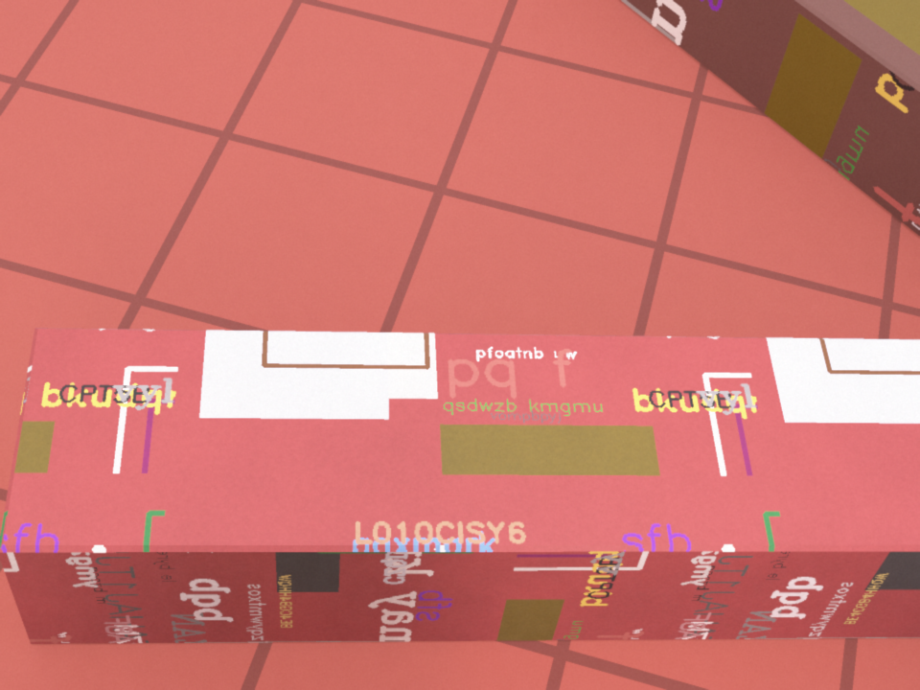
the spot at pixel (x=557, y=214) distance from the spot at pixel (x=156, y=218) (millimeters) ... 91
more distant: the spot at pixel (x=268, y=627) or the spot at pixel (x=156, y=218) ... spot at pixel (x=156, y=218)
depth at the spot at pixel (x=323, y=471) (millimeters) ... 241
distance camera to the spot at pixel (x=698, y=358) (millimeters) ... 262
Euclidean the spot at pixel (x=792, y=9)–the spot at pixel (x=698, y=358) (millimeters) ... 110
the spot at pixel (x=761, y=288) z-depth (millimeters) ... 321
distance the spot at pixel (x=323, y=471) to the spot at pixel (x=268, y=627) (millimeters) ... 33
